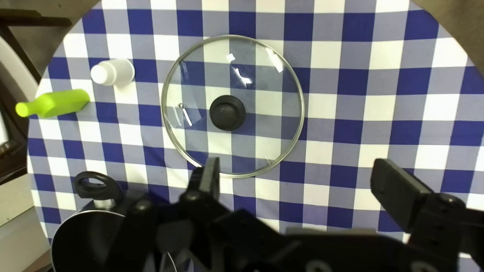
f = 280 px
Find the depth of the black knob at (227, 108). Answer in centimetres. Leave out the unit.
41.9
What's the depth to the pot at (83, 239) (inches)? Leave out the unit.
22.0
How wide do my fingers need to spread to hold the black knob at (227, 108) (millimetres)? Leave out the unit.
56
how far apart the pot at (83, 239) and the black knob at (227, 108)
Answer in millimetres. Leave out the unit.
414
